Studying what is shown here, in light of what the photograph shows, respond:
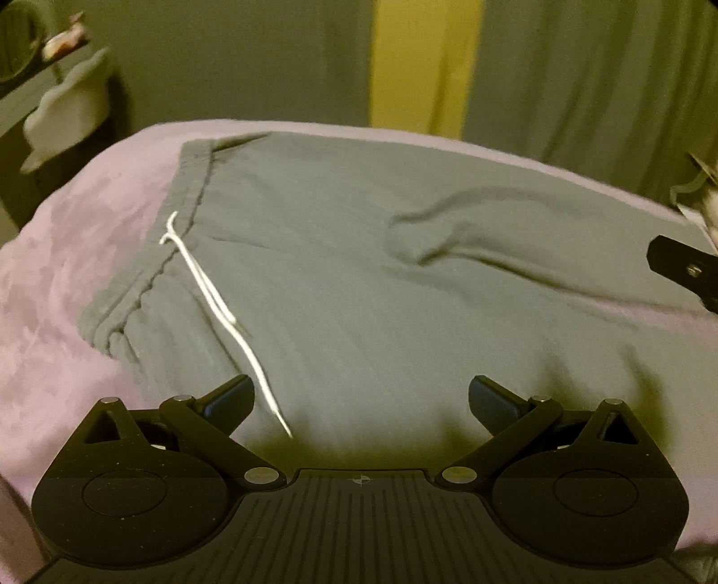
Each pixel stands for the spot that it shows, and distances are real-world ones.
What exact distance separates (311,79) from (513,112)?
68.7 cm

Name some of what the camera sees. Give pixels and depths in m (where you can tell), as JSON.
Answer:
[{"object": "lilac blanket", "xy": [54, 288]}, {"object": "grey pants", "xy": [359, 279], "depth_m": 0.258}, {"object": "white drawstring", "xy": [216, 306], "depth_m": 0.236}]

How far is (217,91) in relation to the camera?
3.198ft

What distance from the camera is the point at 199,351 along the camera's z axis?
0.204 meters

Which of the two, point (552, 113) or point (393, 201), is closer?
point (393, 201)

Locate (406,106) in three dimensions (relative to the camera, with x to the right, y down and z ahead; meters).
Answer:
(0.137, -0.644, 0.968)

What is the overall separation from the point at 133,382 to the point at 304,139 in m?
0.320

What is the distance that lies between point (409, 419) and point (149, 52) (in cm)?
150.4

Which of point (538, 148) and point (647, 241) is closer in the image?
point (647, 241)

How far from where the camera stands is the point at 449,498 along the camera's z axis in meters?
0.054

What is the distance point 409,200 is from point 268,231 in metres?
0.136

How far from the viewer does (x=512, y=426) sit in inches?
3.10

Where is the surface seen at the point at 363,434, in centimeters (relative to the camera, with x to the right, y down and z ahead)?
(-0.1, 8.3, 19.8)

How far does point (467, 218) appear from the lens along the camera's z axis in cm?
29.5

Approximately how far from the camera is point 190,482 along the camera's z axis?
0.176ft

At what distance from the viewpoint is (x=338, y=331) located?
233 mm

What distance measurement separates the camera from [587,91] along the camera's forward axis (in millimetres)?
774

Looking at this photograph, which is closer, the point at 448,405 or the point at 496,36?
the point at 448,405
